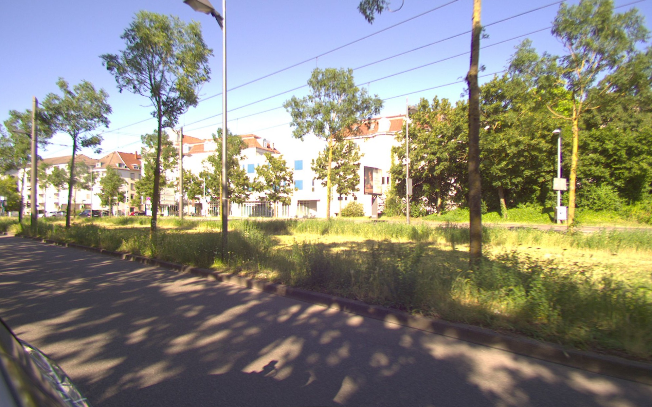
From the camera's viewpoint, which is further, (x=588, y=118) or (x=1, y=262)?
(x=588, y=118)

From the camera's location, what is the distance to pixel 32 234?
724 inches

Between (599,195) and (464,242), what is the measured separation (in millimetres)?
17621

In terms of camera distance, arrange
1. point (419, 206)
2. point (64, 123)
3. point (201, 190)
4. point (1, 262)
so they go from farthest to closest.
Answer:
point (201, 190), point (419, 206), point (64, 123), point (1, 262)

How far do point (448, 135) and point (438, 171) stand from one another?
3105mm

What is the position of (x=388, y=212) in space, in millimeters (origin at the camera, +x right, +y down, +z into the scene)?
(7446, 1121, 37141)

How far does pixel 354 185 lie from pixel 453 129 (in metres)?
13.5

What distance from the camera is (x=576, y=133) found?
24.7 meters

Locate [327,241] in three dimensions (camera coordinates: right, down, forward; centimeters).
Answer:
(28, 161, 1446)

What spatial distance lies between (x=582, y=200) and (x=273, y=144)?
5969 centimetres

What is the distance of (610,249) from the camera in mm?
9628

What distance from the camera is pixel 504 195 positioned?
25.7m

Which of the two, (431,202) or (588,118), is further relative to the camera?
(431,202)

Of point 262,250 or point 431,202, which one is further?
point 431,202

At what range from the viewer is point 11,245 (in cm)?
1594

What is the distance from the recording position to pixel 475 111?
4730 millimetres

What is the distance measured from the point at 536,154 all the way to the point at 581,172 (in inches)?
121

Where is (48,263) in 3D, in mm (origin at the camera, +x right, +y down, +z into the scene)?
(-7974, 1728, 9921)

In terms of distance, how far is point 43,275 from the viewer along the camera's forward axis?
7.89m

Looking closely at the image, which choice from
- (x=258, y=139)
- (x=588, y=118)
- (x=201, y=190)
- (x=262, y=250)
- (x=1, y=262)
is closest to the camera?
(x=262, y=250)

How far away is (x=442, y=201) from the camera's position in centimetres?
3220

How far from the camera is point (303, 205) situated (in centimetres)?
5873

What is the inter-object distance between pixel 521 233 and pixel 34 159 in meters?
30.6
